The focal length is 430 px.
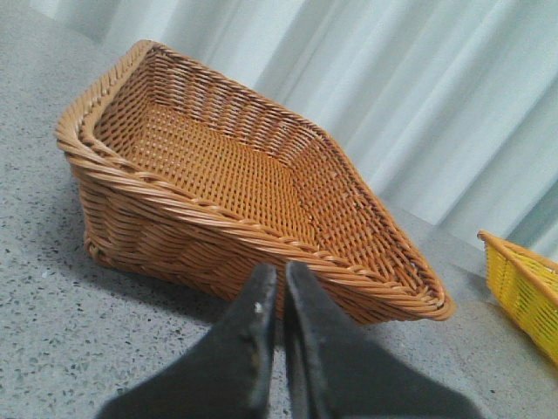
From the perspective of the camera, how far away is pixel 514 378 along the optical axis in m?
0.39

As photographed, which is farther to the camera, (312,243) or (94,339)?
(312,243)

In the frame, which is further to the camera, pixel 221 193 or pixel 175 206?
pixel 221 193

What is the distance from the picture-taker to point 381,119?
0.71 m

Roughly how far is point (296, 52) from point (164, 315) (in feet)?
1.70

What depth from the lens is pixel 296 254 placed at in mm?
210

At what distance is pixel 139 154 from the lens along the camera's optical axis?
1.101ft

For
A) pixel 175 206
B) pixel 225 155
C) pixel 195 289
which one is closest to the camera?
pixel 175 206

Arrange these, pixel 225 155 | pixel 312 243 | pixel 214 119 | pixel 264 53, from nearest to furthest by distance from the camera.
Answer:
1. pixel 312 243
2. pixel 225 155
3. pixel 214 119
4. pixel 264 53

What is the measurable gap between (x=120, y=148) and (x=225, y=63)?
39.6 centimetres

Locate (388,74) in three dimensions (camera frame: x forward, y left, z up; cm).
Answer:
(67.8, -17.1, 18.4)

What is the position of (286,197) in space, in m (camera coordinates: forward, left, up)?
(0.427, -0.007, -0.006)

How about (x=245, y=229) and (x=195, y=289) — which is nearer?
(x=245, y=229)

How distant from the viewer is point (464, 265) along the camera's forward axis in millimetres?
620

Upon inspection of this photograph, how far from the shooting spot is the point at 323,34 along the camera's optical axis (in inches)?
25.48

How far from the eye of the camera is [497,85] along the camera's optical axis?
68.9 cm

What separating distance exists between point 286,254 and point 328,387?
0.15 metres

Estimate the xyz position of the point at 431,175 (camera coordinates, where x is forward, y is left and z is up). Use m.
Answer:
(0.747, -0.262, 0.030)

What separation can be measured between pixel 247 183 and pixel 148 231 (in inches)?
7.95

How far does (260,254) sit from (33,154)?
17.0cm

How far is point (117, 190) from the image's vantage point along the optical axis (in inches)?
7.11

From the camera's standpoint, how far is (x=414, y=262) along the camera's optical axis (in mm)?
297

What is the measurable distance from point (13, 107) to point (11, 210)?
121mm
